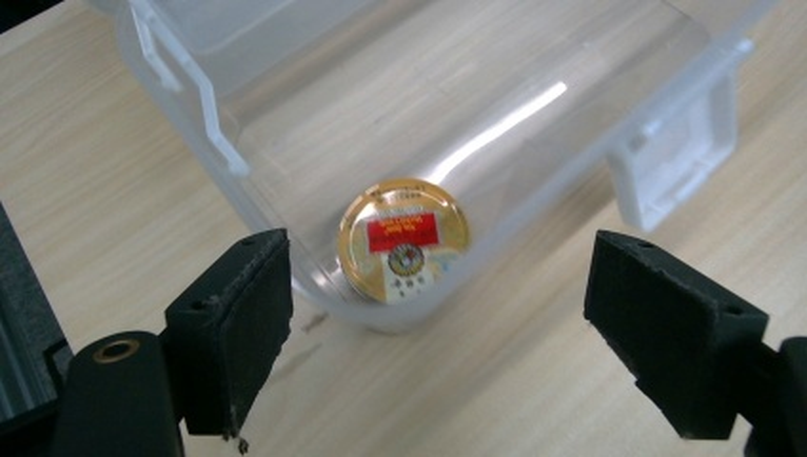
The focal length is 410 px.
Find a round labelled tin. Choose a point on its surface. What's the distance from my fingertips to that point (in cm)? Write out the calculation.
Where the fingertips would meet: pixel (438, 256), depth ~ 11.4 cm
Round labelled tin: pixel (404, 233), depth ~ 21.5 cm
Forward = object depth - fingertip depth = 21.5 - 11.4 = 10.1 cm
Right of the fingertips ~ -0.9 cm
Down from the fingertips ~ -0.5 cm
Distance = sqrt(forward**2 + right**2 + down**2) = sqrt(10.1**2 + (-0.9)**2 + (-0.5)**2) = 10.2 cm
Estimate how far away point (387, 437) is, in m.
0.208
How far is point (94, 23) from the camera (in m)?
0.316
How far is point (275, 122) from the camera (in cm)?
27.6
